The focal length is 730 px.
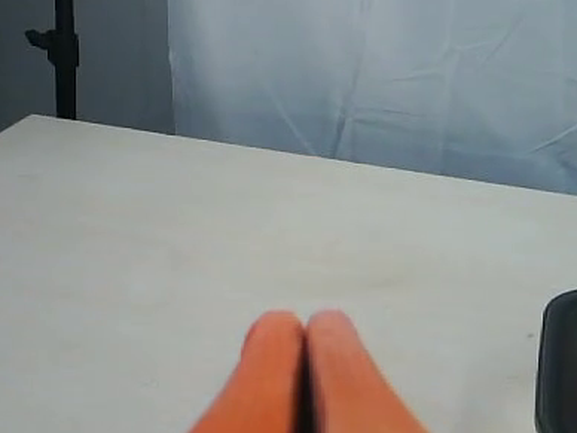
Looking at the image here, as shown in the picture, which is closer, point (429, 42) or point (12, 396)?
point (12, 396)

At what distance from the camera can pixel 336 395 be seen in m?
0.090

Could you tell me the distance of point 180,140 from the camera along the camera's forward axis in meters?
0.722

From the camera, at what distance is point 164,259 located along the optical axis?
20.84 inches

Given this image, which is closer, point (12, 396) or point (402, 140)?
point (12, 396)

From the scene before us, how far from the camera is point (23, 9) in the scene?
783 millimetres

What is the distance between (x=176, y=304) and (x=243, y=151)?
0.260m

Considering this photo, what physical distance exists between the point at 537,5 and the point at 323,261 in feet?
1.054

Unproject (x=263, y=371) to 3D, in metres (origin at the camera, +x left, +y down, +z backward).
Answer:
(0.003, 0.020, -0.096)

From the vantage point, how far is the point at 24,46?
0.801 metres

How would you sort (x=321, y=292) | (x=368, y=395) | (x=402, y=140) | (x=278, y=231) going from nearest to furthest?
(x=368, y=395)
(x=321, y=292)
(x=278, y=231)
(x=402, y=140)

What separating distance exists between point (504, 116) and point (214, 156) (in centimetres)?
28.6

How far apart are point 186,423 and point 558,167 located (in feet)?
1.608

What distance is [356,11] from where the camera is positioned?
699 mm

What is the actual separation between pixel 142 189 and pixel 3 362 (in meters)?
0.227

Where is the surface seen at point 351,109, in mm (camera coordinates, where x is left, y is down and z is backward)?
(-66, -111, -752)

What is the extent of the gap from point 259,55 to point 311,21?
0.224ft

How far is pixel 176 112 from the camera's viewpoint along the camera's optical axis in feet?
2.650

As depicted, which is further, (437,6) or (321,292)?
(437,6)

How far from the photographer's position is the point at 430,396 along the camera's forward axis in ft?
1.382

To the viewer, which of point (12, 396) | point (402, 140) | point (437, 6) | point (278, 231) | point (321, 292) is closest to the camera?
point (12, 396)

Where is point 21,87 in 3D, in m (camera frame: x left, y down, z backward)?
(0.301, -0.146, -0.826)

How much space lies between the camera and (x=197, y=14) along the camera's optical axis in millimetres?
745
